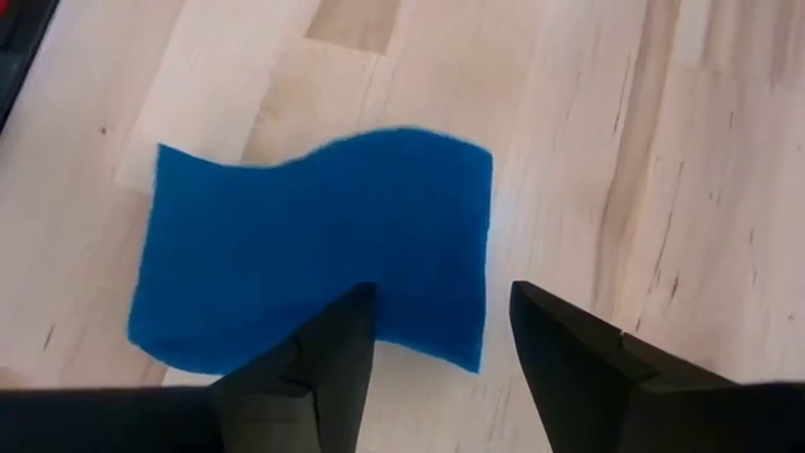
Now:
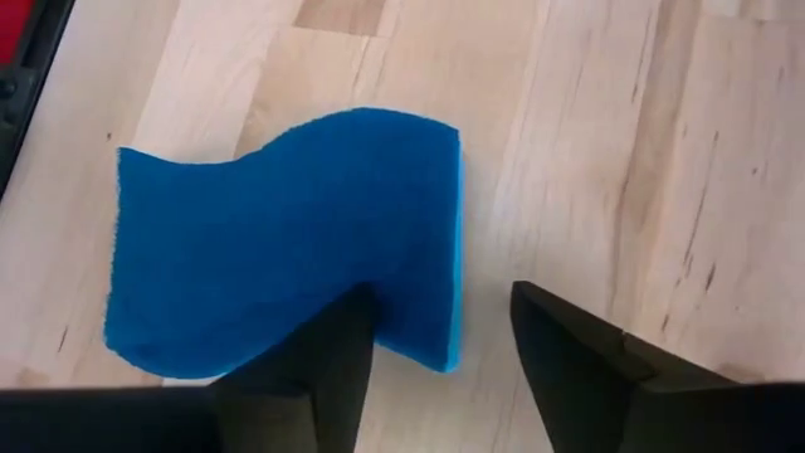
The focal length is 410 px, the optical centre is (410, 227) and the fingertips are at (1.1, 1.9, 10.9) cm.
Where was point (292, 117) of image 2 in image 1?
[303, 125]
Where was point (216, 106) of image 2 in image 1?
[222, 108]
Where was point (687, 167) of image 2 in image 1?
[658, 193]
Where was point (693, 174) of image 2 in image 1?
[663, 198]
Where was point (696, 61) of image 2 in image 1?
[666, 101]
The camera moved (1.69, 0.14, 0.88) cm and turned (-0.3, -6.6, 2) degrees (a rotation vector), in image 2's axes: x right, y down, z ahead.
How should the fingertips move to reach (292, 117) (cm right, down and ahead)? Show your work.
Match in image 1: (303, 125)
Lens distortion: small
Without the rotation = (303, 125) rotated by (0.3, 6.6, -2) degrees = (349, 128)
Parallax in x = 349 - 292 = 57 px
Pixels from centre = 349 - 410 = -61 px
Depth = (focal length × move right - pixels from centre × move ahead) / parallax = (410 × 1.69 - (-61) × 0.88) / 57 = (692.9 - (-53.68)) / 57 = 746.58 / 57 = 13.1 cm
Right of the camera = (x - centre x) × depth / focal length = (292 - 410) × 13.1 / 410 = -3.8 cm
Down from the camera = (y - centre y) × depth / focal length = (117 - 227) × 13.1 / 410 = -3.5 cm
From the fingertips = (right, down, depth) - fingertips = (-3.8, -3.5, 13.1) - (1.1, 1.9, 10.9) = (-4.9, -5.4, 2.2) cm
Between the fingers? no
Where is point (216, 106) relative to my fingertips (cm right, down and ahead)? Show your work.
Match in image 1: (222, 108)
Lens distortion: small
Without the rotation = (222, 108) rotated by (0.3, 6.6, -2) degrees = (272, 117)
Parallax in x = 272 - 216 = 56 px
Pixels from centre = 272 - 410 = -138 px
Depth = (focal length × move right - pixels from centre × move ahead) / parallax = (410 × 1.69 - (-138) × 0.88) / 56 = (692.9 - (-121.44)) / 56 = 814.34 / 56 = 14.5 cm
Right of the camera = (x - centre x) × depth / focal length = (216 - 410) × 14.5 / 410 = -6.9 cm
Down from the camera = (y - centre y) × depth / focal length = (106 - 227) × 14.5 / 410 = -4.3 cm
From the fingertips = (right, down, depth) - fingertips = (-6.9, -4.3, 14.5) - (1.1, 1.9, 10.9) = (-8.0, -6.2, 3.6) cm
Between the fingers? no
